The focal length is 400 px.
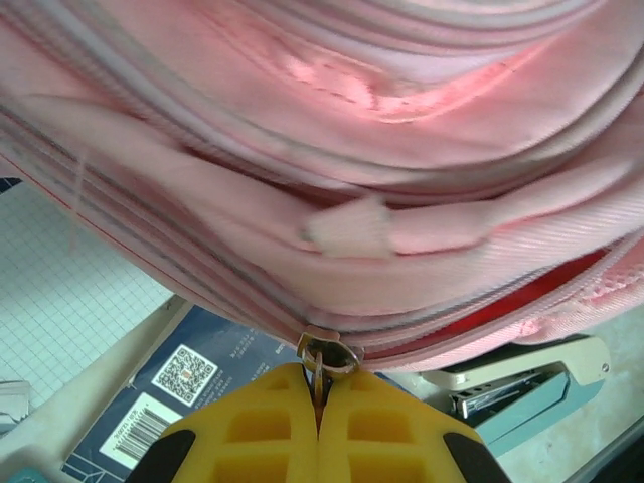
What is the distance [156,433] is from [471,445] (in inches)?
7.46

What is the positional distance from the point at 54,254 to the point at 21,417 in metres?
0.076

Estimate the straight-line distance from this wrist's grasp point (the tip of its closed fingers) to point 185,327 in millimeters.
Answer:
139

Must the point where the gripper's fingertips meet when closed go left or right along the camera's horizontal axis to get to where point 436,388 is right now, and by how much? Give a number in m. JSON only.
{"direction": "right", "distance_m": 0.086}

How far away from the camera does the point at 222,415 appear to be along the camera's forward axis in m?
0.069

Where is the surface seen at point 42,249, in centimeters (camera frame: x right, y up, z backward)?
(-13.5, -0.2, -19.3)

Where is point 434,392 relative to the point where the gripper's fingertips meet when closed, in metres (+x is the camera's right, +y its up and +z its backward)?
(0.084, -0.072, -0.188)

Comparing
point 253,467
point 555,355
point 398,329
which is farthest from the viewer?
point 555,355

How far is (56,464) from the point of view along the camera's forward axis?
7.61 inches

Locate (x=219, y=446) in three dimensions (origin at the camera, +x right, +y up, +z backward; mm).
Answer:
(-15, -31, -60)

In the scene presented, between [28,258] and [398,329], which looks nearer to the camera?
[398,329]

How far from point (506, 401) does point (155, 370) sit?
230 millimetres

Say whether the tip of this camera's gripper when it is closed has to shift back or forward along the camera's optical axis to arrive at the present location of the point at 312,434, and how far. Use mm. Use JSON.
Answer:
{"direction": "back", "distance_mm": 30}

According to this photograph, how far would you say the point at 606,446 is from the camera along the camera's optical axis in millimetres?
347

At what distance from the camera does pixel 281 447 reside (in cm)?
6.0

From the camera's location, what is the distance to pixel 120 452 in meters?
0.197

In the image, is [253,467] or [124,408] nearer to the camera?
[253,467]

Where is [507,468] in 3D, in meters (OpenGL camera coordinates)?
(0.148, -0.172, -0.301)

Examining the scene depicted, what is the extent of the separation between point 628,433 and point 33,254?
0.487 m

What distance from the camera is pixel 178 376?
0.209 meters

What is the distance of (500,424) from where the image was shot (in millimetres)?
261

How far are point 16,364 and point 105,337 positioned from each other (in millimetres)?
38

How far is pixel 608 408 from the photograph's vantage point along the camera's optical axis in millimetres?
354

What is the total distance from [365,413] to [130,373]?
0.591ft

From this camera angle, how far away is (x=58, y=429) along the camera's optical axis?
0.195 m

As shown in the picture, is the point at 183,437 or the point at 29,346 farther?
the point at 29,346

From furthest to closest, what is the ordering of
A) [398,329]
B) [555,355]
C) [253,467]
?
[555,355] → [398,329] → [253,467]
